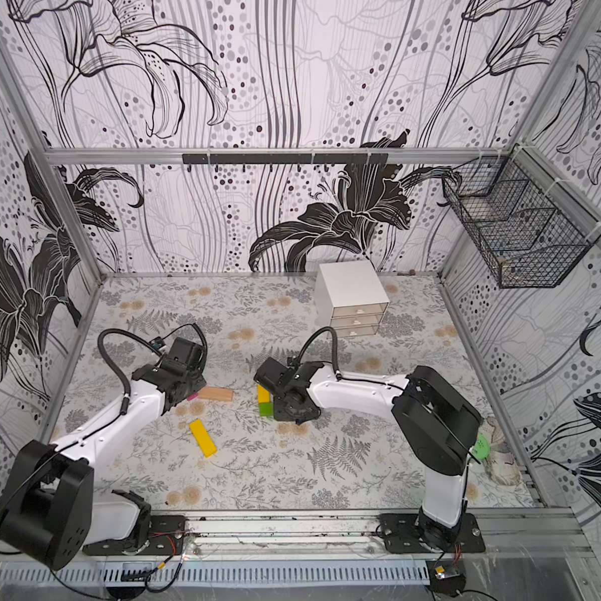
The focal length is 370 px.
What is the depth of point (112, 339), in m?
1.076
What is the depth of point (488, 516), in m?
0.782
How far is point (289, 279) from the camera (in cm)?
122.9
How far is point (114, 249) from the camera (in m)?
1.192
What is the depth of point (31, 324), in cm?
91.5
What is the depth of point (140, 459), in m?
0.859
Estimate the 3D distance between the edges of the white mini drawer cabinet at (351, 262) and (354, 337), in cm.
21.5
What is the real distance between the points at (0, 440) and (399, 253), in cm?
122.6
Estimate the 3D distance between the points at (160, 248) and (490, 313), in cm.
101.6
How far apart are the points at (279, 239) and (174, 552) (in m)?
0.873
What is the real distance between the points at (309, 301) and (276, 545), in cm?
67.0
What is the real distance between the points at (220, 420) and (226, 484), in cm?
15.0
